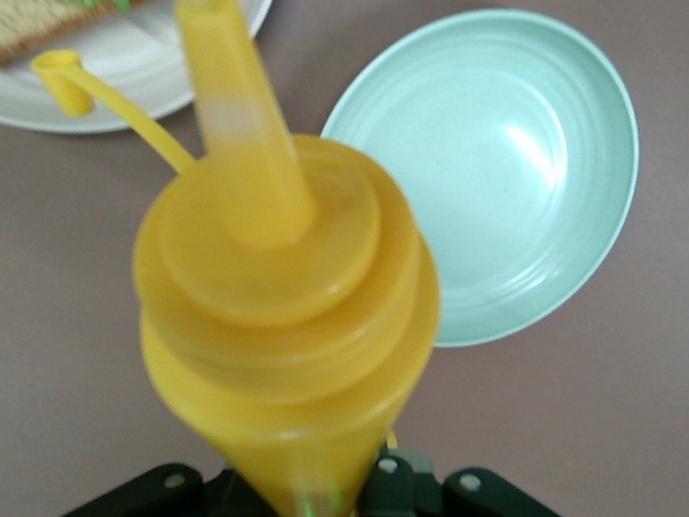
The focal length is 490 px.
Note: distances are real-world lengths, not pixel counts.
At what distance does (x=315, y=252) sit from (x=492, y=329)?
28.5 cm

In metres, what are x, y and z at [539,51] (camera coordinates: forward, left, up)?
(0.255, -0.104, 0.111)

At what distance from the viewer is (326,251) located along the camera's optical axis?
61 mm

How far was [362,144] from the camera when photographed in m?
0.27

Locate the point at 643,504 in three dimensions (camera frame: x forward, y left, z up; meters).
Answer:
(0.491, -0.308, -0.254)

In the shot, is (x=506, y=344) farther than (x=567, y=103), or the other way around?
(x=506, y=344)

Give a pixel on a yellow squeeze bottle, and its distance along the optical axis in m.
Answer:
(280, 324), 0.059 m

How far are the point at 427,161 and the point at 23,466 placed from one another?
1.093 ft

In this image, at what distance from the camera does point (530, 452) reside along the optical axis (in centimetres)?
42.4

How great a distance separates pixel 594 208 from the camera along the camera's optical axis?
30.3cm

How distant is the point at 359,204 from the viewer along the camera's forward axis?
0.06 meters

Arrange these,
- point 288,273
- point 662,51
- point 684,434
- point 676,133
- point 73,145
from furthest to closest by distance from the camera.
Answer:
point 684,434, point 676,133, point 662,51, point 73,145, point 288,273

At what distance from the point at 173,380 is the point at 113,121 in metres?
0.20

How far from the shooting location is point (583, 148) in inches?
11.42

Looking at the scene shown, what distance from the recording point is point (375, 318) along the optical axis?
0.199 ft

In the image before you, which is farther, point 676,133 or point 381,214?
point 676,133

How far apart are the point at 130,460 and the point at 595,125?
0.38m

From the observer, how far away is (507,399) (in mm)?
389
